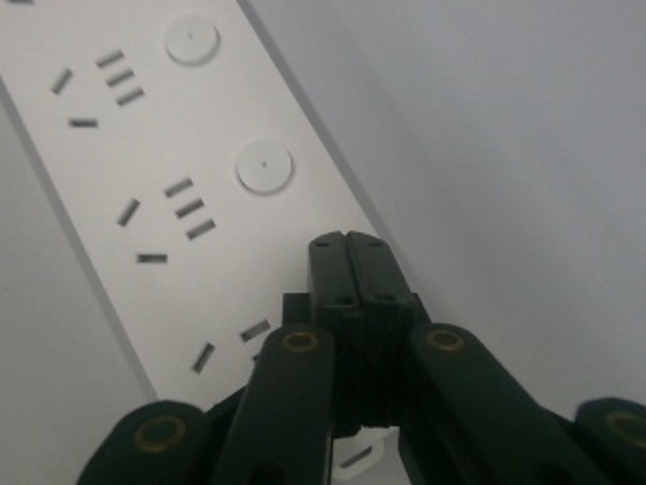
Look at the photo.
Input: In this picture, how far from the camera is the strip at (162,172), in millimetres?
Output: 112 mm
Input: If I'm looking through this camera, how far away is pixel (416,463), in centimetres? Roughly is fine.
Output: 7 cm
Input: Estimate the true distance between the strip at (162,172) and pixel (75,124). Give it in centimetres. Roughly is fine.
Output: 3 cm
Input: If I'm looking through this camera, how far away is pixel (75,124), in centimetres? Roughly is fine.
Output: 11 cm
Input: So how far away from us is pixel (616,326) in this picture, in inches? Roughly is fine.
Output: 6 in
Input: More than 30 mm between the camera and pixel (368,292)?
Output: Yes
